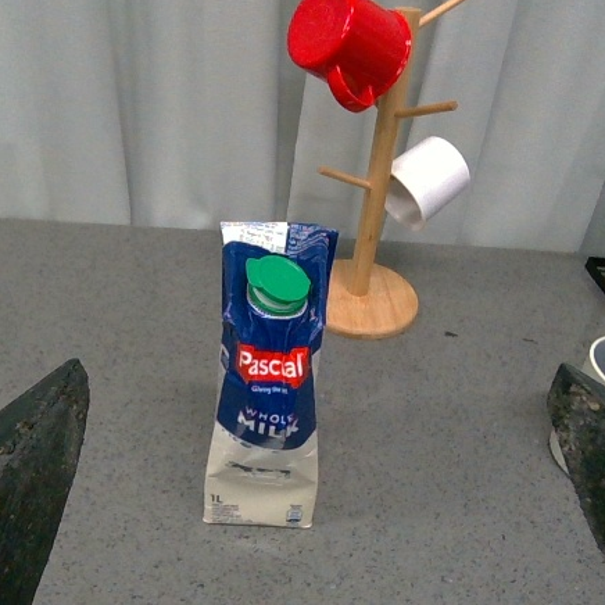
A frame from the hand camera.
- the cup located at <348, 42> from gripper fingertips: 349mm
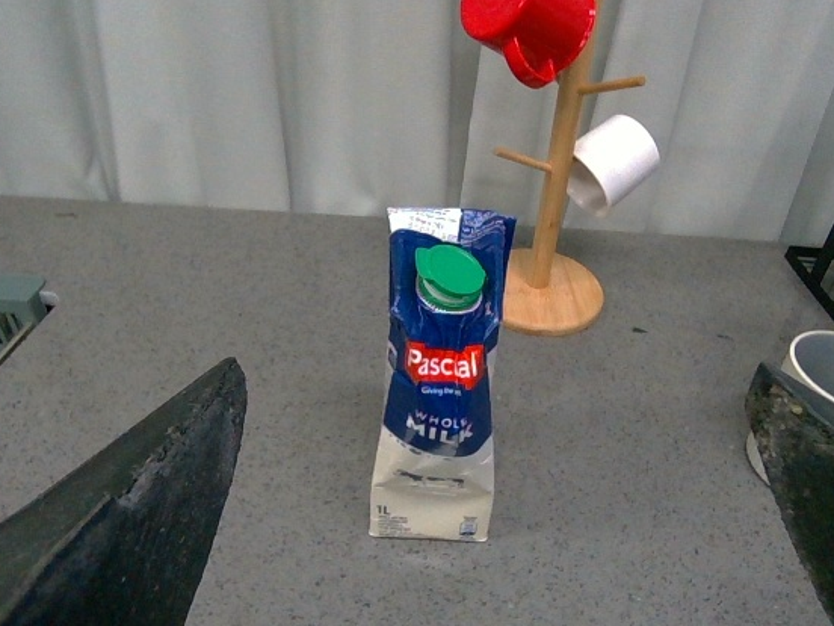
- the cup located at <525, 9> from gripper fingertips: 346mm
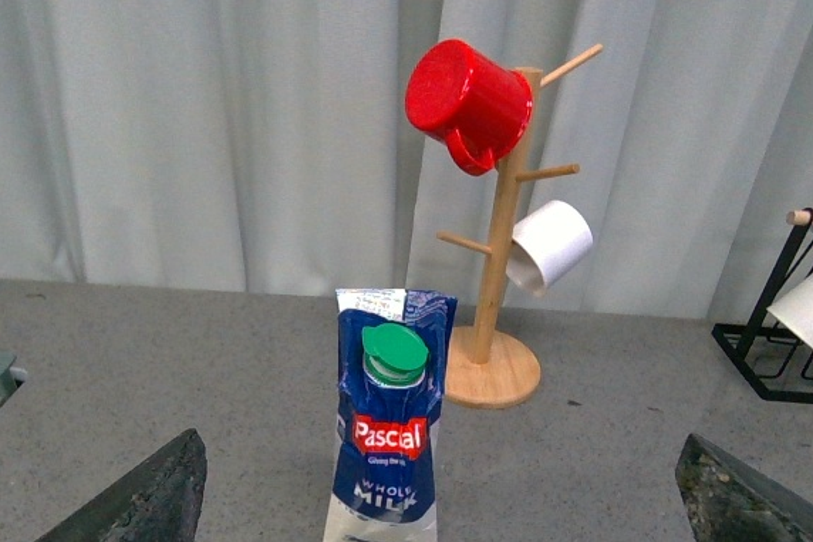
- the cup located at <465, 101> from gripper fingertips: 345mm
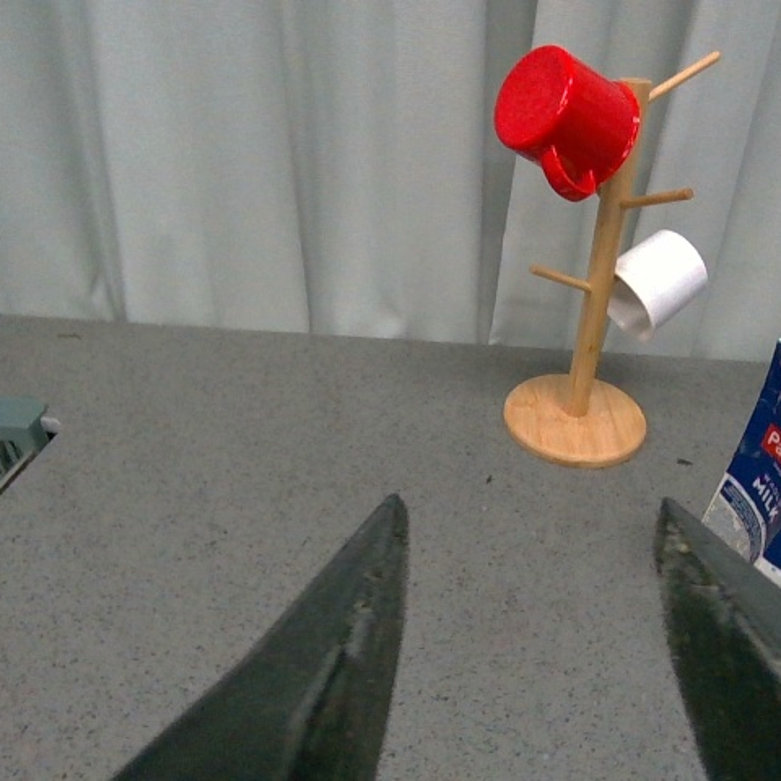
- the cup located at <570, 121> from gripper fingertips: 351mm
